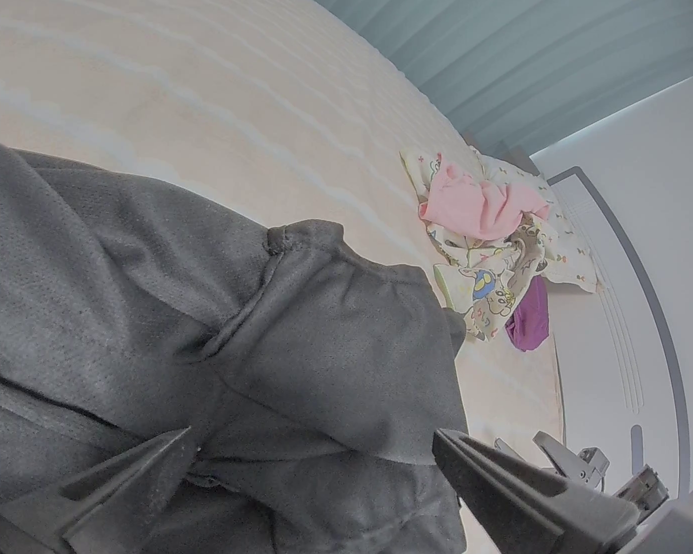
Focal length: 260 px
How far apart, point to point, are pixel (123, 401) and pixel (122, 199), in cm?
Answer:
8.8 cm
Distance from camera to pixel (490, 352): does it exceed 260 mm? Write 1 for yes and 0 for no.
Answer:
1
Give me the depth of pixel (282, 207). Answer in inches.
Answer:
6.4 in
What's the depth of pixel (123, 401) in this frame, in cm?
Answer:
6.7 cm
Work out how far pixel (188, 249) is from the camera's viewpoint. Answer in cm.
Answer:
10.6 cm
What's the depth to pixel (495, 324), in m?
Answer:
0.262 m
